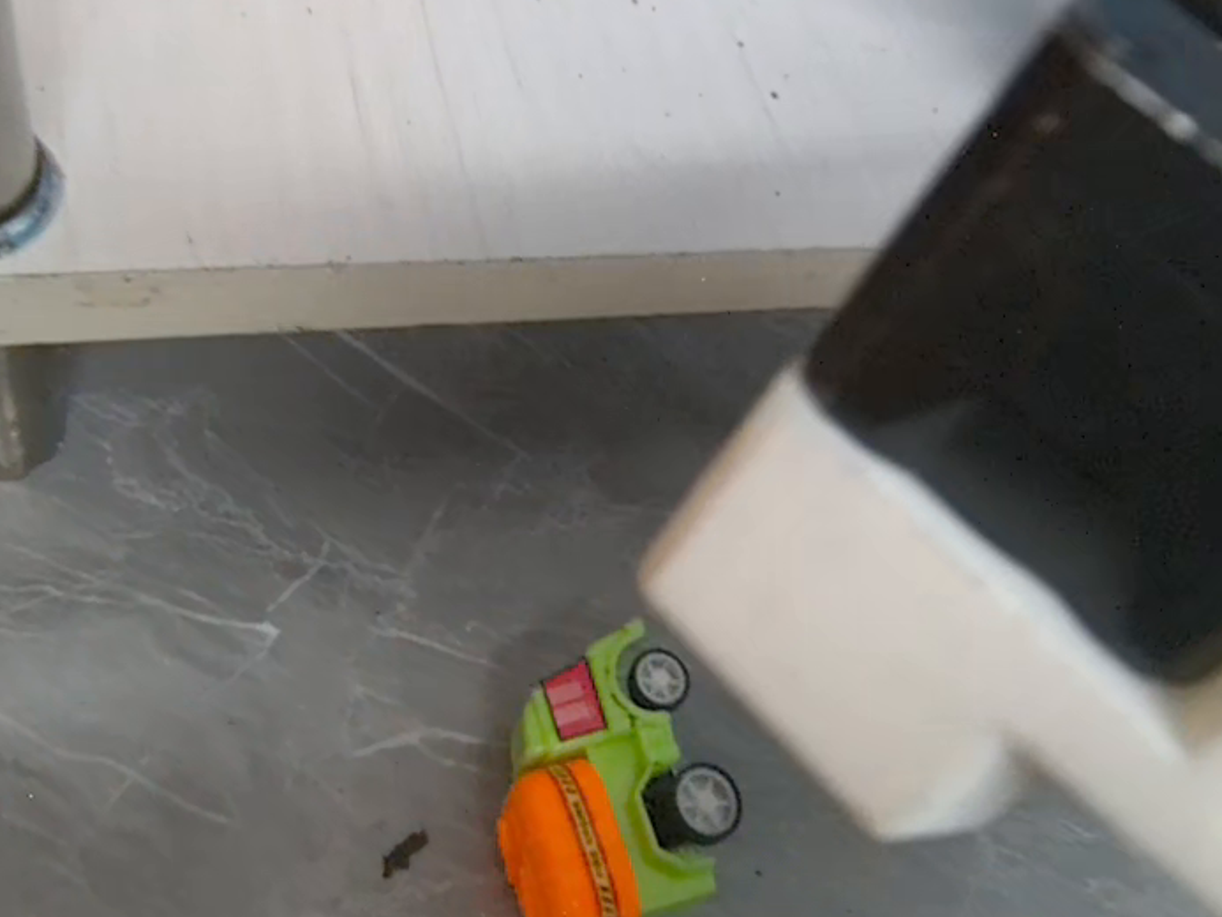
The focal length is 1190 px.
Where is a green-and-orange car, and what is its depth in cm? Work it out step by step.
Position in the image: (609, 820)
Edges: (498, 834), (681, 758)
Size in pixels = √((681 − 498)² + (834 − 758)²) = 198 px
Physical size ≈ 3.5 cm
Distance = focal length × physical size ÷ size in pixels = 1190 × 3.5 ÷ 198 = 21.0 cm
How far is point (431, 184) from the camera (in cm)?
21.1
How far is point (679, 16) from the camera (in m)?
0.250
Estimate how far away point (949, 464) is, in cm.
7.0
